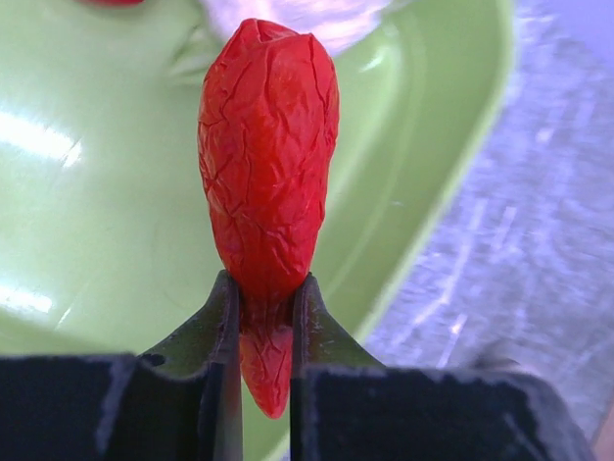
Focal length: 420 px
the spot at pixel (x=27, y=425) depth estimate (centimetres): 3.0
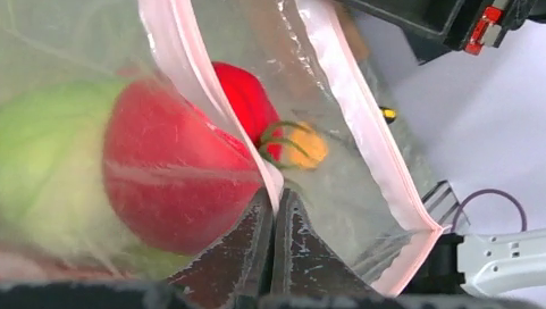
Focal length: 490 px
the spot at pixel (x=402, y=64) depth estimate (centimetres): 84.9
